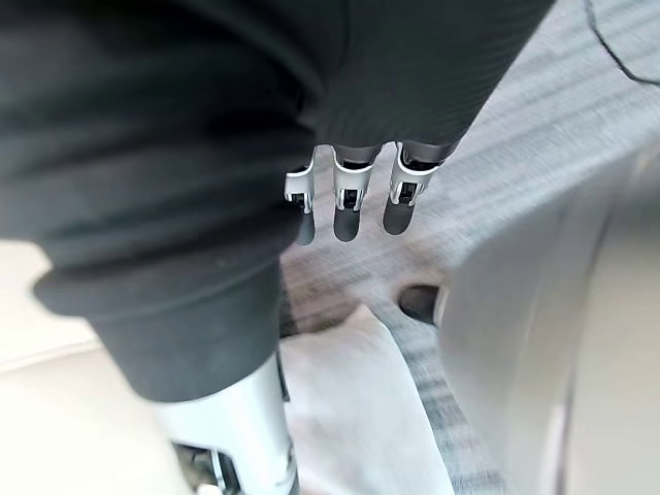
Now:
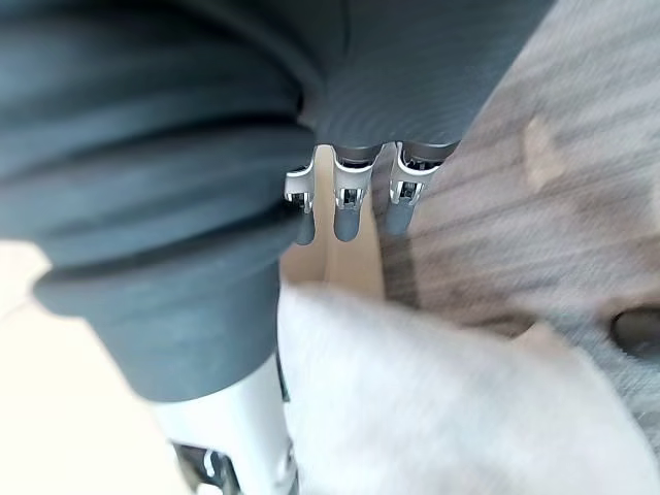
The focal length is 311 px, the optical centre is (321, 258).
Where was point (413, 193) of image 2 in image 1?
on the gripper
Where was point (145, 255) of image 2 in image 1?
on the gripper
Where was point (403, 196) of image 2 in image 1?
on the gripper
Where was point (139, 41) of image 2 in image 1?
on the gripper
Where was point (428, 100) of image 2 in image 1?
on the gripper
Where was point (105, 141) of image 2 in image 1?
on the gripper
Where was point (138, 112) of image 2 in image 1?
on the gripper
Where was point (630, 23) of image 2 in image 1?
hidden
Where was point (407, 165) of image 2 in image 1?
on the gripper
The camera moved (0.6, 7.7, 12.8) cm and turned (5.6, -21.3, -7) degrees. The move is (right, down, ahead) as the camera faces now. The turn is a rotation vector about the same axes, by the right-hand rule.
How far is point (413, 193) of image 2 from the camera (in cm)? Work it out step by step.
Same point in image 1: it moves with the camera, so can't triangulate
Estimated depth: about 14.5 cm
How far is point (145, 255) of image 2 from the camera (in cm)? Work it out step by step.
Same point in image 1: it moves with the camera, so can't triangulate
Estimated depth: about 4.8 cm
